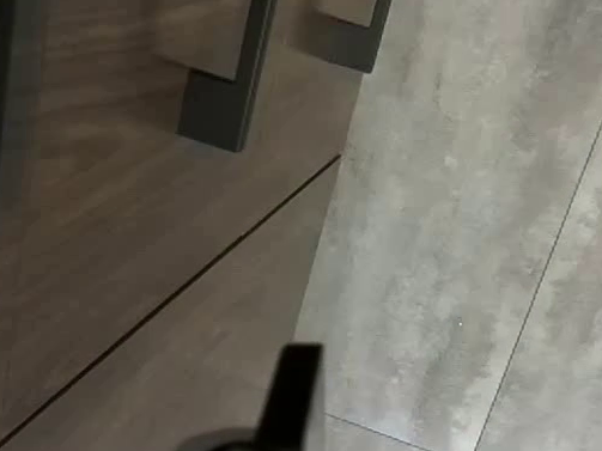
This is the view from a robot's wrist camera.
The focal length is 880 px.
Input: What's the depth to the surface at (478, 270)?
[1] 2.782 meters
[2] 1.017 meters
[3] 1.682 meters
[4] 0.615 meters
Output: [2]
Input: the surface at (291, 184) further from lens than the surface at (344, 316)
[1] Yes
[2] No
Output: [2]
Input: What is the depth value of the surface at (192, 61)?
[1] 0.309 meters
[2] 0.142 meters
[3] 0.209 meters
[4] 0.457 meters
Output: [4]
Input: Does the surface at (109, 445) fall at a range of less than 1 meter from the camera?
[1] No
[2] Yes
Output: [2]
Input: What's the depth of the surface at (143, 280) in this frame?
[1] 0.259 meters
[2] 0.495 meters
[3] 0.135 meters
Output: [2]
Input: Given 0.8 meters, is the surface at (139, 160) nearer the camera than that?
[1] No
[2] Yes
Output: [2]
Input: If you measured straight from the surface at (192, 61) to the surface at (143, 280) with a ruler, what would you get?
[1] 0.086 meters
[2] 0.254 meters
[3] 0.177 meters
[4] 0.124 meters
Output: [4]
Input: Estimate the true distance between the surface at (344, 316) and the surface at (291, 184).
[1] 0.372 meters
[2] 1.633 meters
[3] 0.779 meters
Output: [1]
